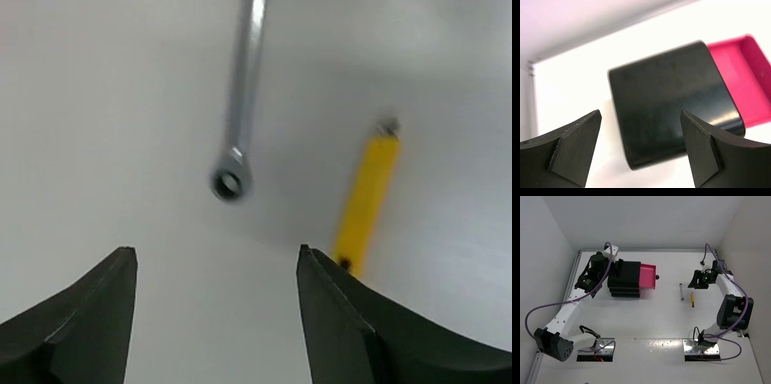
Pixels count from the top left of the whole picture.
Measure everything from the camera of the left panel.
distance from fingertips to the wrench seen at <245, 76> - 124 mm
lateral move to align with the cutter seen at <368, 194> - right: 71 mm
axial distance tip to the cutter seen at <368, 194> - 66 mm
